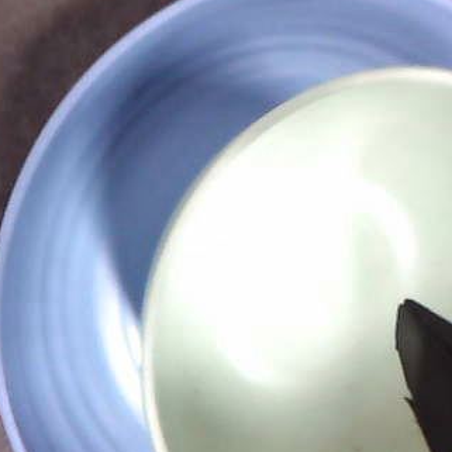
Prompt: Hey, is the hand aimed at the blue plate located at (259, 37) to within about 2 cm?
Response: No

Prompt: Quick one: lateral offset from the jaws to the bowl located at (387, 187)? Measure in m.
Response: 0.064 m right or so.

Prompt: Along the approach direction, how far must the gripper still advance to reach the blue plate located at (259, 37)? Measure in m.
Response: 0.096 m from the fingertips.

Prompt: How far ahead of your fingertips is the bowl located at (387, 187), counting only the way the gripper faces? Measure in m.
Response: Approximately 0.092 m.

